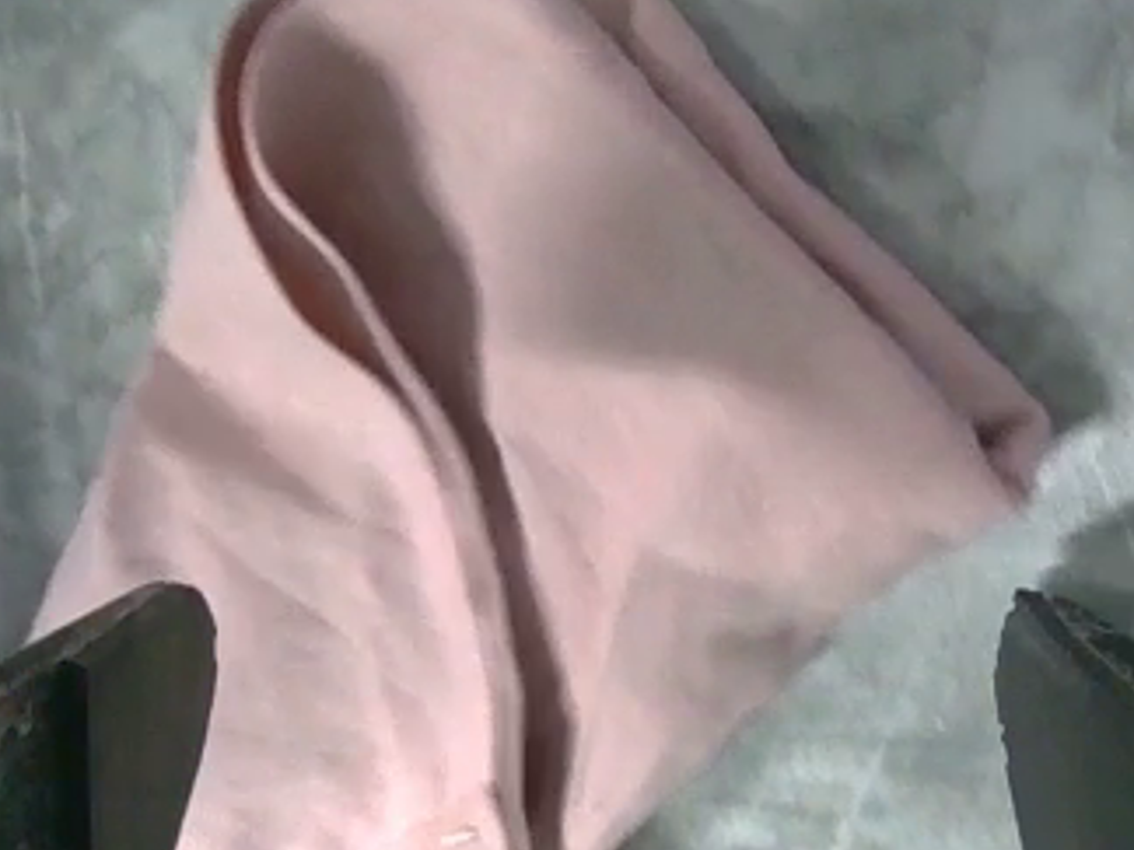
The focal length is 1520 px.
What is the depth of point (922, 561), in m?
0.152
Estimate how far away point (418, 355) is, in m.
0.169
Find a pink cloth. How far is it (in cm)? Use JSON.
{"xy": [558, 418], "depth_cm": 16.0}
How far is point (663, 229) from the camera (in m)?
0.147
